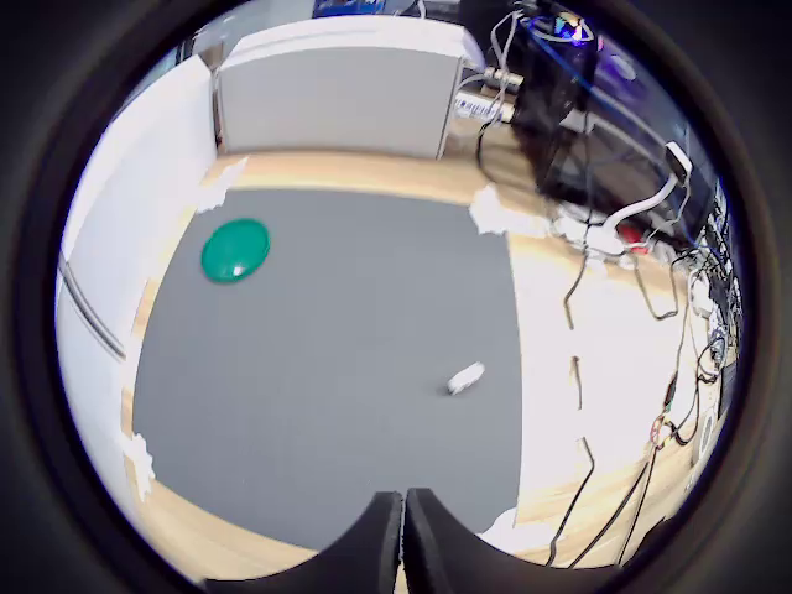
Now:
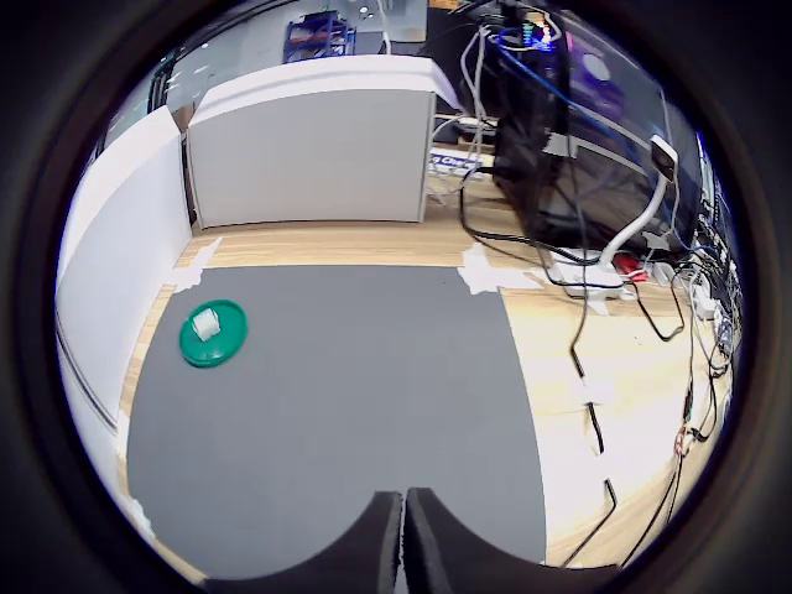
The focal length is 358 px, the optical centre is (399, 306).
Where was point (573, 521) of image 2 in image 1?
[547, 473]
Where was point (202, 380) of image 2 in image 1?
[219, 298]
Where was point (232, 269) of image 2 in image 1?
[255, 190]
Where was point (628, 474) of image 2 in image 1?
[603, 440]
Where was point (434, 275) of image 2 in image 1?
[447, 211]
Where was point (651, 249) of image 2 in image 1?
[655, 229]
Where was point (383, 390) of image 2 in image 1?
[390, 312]
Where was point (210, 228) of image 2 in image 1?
[236, 149]
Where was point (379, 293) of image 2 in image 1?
[394, 222]
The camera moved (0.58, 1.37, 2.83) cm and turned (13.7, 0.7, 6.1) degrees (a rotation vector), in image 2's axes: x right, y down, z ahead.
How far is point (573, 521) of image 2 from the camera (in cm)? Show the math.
Match in image 1: (547, 473)
Lens distortion: too large to triangulate
Estimated depth ≈ 17.4 cm
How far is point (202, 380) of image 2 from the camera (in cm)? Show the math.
Match in image 1: (219, 298)
Lens distortion: too large to triangulate
Estimated depth ≈ 26.3 cm
